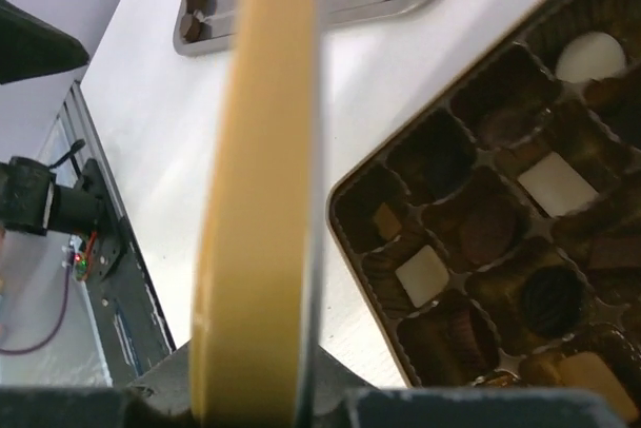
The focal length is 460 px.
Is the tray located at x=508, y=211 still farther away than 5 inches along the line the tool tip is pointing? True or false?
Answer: false
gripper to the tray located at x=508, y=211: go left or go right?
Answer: right
